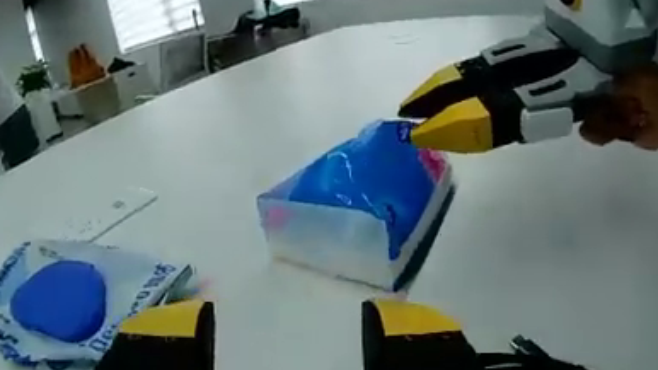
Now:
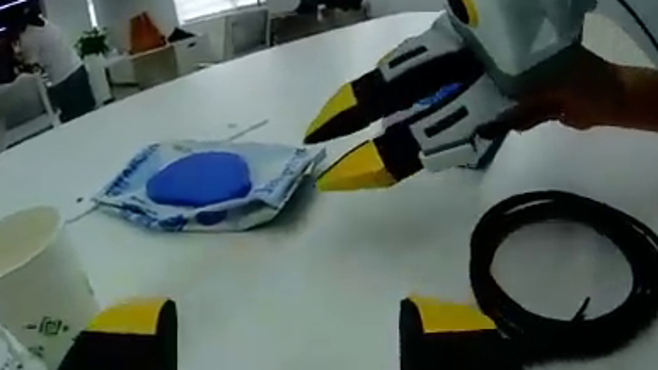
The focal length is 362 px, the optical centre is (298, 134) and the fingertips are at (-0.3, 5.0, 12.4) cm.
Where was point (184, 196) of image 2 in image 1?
[42, 323]
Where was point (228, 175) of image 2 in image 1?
[85, 295]
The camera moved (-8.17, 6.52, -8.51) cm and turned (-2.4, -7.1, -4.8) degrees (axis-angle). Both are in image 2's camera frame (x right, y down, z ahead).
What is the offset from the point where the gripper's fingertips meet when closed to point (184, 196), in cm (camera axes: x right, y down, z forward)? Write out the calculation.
Same point in image 1: (42, 323)
Lens distortion: too large to triangulate
Depth by eye ≈ 30.8 cm
Right of the camera ≈ -10.1 cm
Down from the camera ≈ 5.6 cm
From the fingertips = (right, down, depth) − fingertips = (-10.1, 5.6, 30.8) − (-0.3, 5.0, 12.4) = (-9.8, 0.6, 18.4) cm
Between the fingers? no
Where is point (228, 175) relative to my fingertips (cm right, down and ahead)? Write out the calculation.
Same point in image 1: (85, 295)
Lens distortion: too large to triangulate
Depth by eye ≈ 32.5 cm
Right of the camera = (x − centre x) × depth / focal length = (228 − 298) × 32.5 / 362 = -6.3 cm
Down from the camera = (y − centre y) × depth / focal length = (175 − 134) × 32.5 / 362 = 3.7 cm
From the fingertips = (right, down, depth) − fingertips = (-6.3, 3.7, 32.5) − (-0.3, 5.0, 12.4) = (-6.0, -1.3, 20.1) cm
Between the fingers? no
